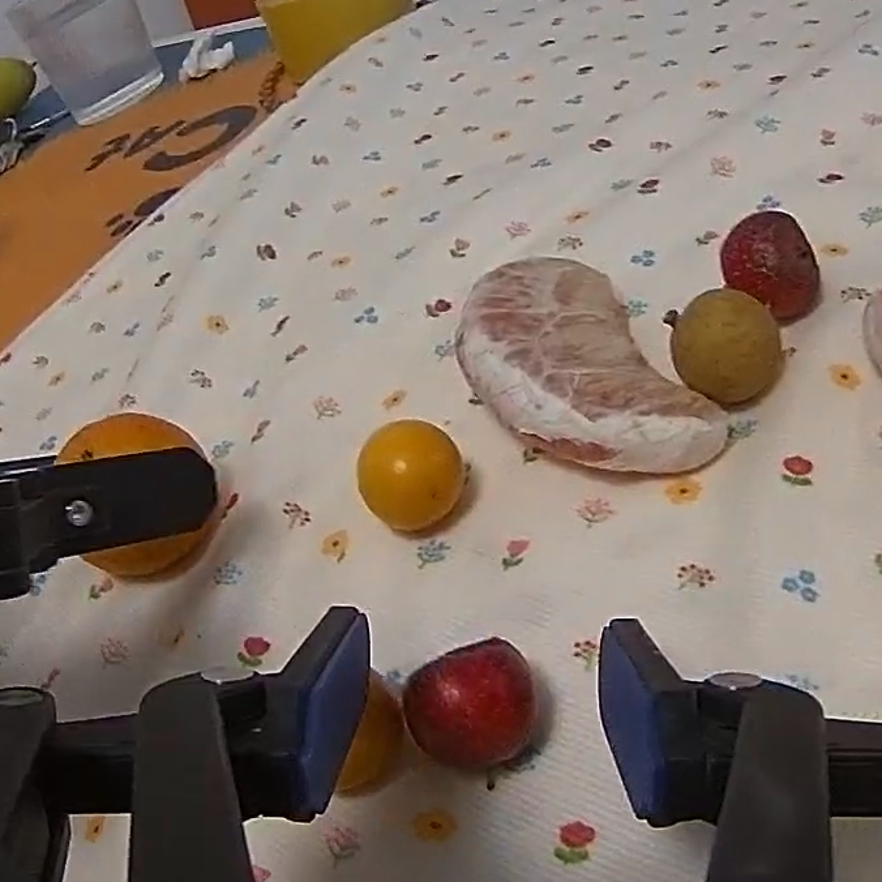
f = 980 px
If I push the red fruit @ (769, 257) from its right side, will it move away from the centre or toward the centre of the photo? toward the centre
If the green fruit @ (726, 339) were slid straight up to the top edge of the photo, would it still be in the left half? no
